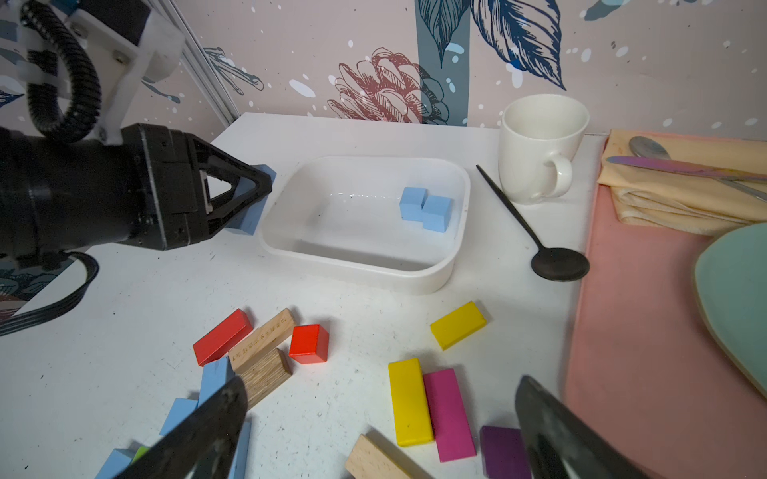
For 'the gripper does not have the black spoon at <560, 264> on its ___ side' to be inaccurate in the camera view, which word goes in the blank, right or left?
right

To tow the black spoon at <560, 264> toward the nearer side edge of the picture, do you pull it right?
yes

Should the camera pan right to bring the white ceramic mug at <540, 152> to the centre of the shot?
yes

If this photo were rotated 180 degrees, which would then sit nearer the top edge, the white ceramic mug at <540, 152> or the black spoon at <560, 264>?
the black spoon

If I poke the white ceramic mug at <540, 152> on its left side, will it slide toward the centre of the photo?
no

